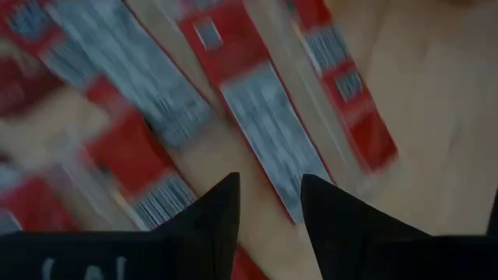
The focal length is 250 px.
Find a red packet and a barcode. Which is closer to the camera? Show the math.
Red packet: pixel (372, 144), depth ~ 18.6 cm
Barcode: pixel (170, 197), depth ~ 15.9 cm
Comparison: 15.9 < 18.6
Closer: barcode
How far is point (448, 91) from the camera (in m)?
0.220
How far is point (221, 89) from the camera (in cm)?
16.2
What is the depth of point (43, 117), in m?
0.161
